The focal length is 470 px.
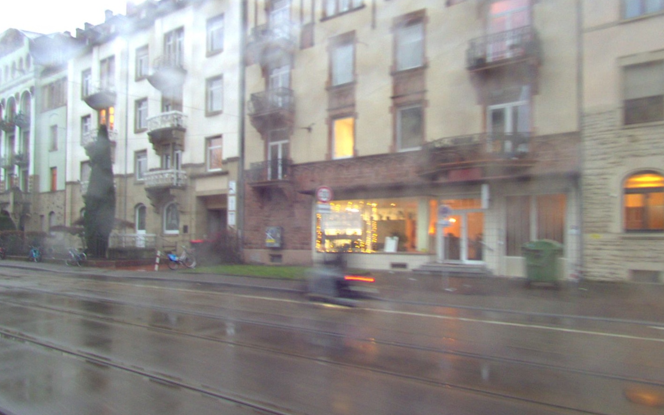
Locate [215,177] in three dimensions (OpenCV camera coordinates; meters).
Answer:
(-6.78, -1.68, 26.91)

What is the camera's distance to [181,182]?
3199 centimetres

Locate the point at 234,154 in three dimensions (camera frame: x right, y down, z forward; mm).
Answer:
(-5467, -2869, 26136)

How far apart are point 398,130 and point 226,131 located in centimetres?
1089

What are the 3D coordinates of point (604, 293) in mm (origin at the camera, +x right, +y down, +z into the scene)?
(7478, 2332, 13260)

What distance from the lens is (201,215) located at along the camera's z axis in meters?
28.0

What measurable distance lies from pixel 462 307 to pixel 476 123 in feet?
30.4

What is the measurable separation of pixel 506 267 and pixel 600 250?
3.19m

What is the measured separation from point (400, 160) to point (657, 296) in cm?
1046

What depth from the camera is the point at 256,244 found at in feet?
82.2

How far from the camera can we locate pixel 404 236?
78.3 feet

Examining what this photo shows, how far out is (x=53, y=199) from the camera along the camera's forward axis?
38227mm

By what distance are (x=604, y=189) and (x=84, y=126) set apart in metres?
35.8

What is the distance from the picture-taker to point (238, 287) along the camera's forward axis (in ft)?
51.7

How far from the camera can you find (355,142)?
21959mm

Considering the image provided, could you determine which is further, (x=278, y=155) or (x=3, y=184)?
(x=3, y=184)

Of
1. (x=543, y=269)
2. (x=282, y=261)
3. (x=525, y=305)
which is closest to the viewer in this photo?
(x=525, y=305)

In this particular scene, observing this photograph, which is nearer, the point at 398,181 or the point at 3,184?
the point at 398,181

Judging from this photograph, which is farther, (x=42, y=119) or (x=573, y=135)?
(x=42, y=119)

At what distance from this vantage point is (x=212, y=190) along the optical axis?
27.0 metres

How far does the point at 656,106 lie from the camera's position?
16051 millimetres

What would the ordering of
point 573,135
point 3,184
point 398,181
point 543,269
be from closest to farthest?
point 543,269 < point 573,135 < point 398,181 < point 3,184

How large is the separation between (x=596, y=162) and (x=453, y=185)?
4.83 metres
